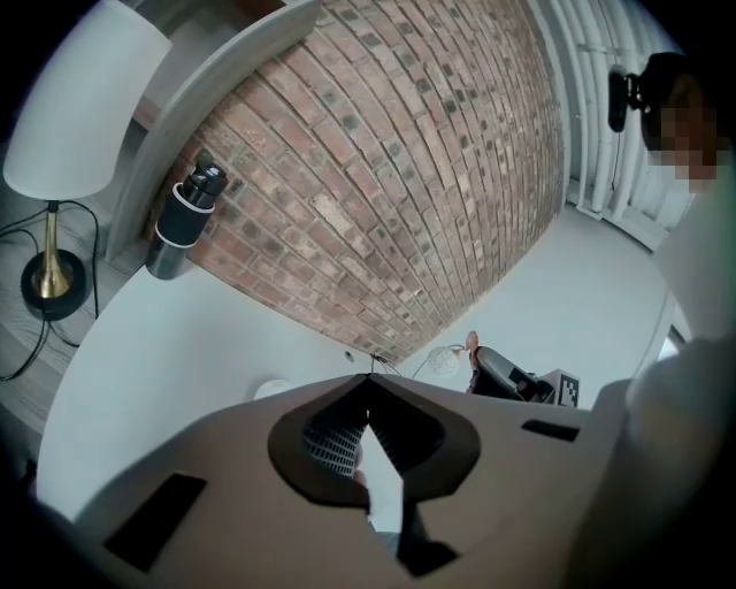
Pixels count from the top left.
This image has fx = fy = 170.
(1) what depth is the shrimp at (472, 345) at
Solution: About 248 mm
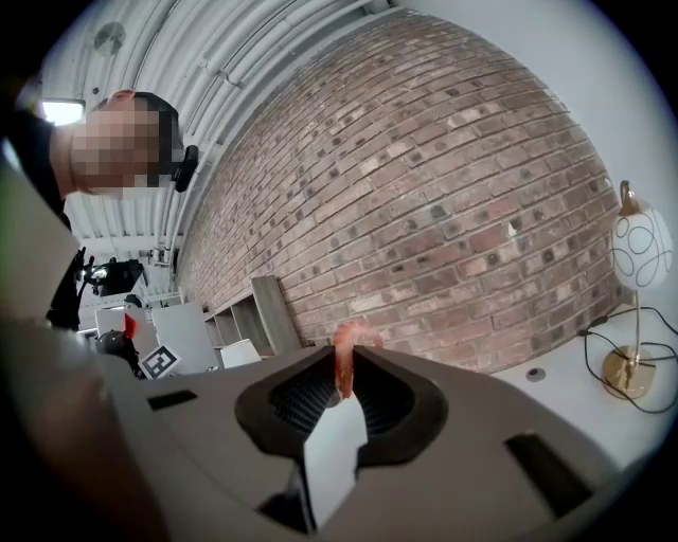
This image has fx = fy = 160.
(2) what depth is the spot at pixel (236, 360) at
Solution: About 439 mm
